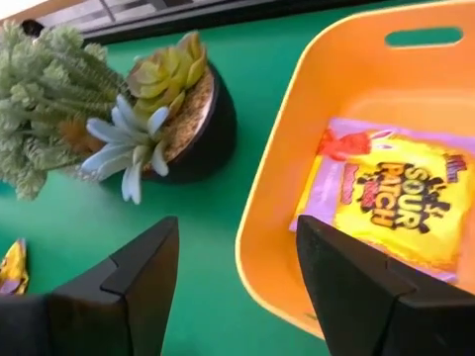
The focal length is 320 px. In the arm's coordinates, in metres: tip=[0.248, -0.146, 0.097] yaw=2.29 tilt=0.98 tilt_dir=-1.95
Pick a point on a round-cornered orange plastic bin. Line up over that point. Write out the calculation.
Round-cornered orange plastic bin: at (289, 148)
Where the gripper would land: (328, 280)
Error right in the picture ≈ 0.000 m
Error up in the picture ≈ 0.065 m
Picture right, in the arm's axes = (cos(yaw), sin(yaw)) = (cos(2.29), sin(2.29)) = (-0.659, 0.752)
Picture up, in the arm's axes = (-sin(yaw), cos(yaw)) = (-0.752, -0.659)
Move = error right × picture right + error up × picture up = 0.000 × (-0.659, 0.752) + 0.065 × (-0.752, -0.659) = (-0.049, -0.043) m
New position = tip + move = (0.248, -0.146) + (-0.049, -0.043) = (0.199, -0.189) m
Distance to move = √((-0.049)² + (-0.043)²) = 0.065 m
Already lined up (within 0.02 m)? 0.065 ≥ 0.02, so no
